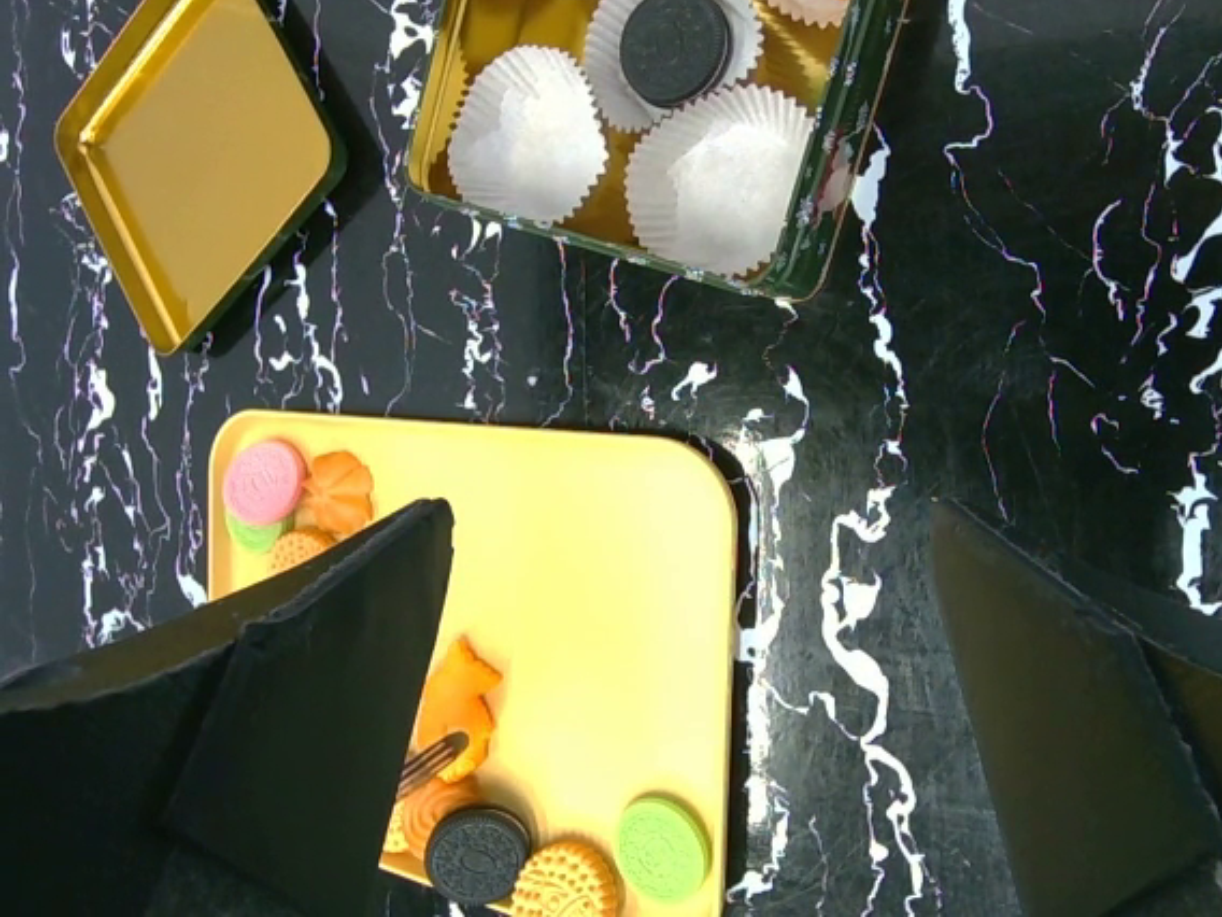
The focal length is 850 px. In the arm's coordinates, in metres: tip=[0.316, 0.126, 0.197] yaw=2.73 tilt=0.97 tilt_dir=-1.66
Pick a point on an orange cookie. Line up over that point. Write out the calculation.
Orange cookie: at (566, 879)
Where the gripper would land: (903, 472)
Error right in the image ≈ -0.144 m
Error up in the image ≈ -0.177 m
Image right, in the arm's axes = (cos(yaw), sin(yaw)) = (cos(2.73), sin(2.73)) = (-0.916, 0.400)
Image up, in the arm's axes = (-sin(yaw), cos(yaw)) = (-0.400, -0.916)
Move = error right × image right + error up × image up = -0.144 × (-0.916, 0.400) + (-0.177) × (-0.400, -0.916) = (0.203, 0.105) m
Goal = tip + move = (0.316, 0.126) + (0.203, 0.105) = (0.519, 0.231) m
Distance to move = √(0.203² + 0.105²) = 0.229 m
Lined up to begin with (within 0.02 m)? 0.229 ≥ 0.02, so no
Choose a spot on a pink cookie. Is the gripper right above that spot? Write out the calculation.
Pink cookie: at (265, 476)
Where the gripper would land: (903, 472)
Error right in the image ≈ -0.324 m
Error up in the image ≈ -0.005 m
Image right, in the arm's axes = (cos(yaw), sin(yaw)) = (cos(2.73), sin(2.73)) = (-0.916, 0.400)
Image up, in the arm's axes = (-sin(yaw), cos(yaw)) = (-0.400, -0.916)
Move = error right × image right + error up × image up = -0.324 × (-0.916, 0.400) + (-0.005) × (-0.400, -0.916) = (0.299, -0.125) m
Goal = tip + move = (0.316, 0.126) + (0.299, -0.125) = (0.615, 0.001) m
Distance to move = √(0.299² + (-0.125)²) = 0.324 m
Lined up (within 0.02 m)? 0.324 ≥ 0.02, so no
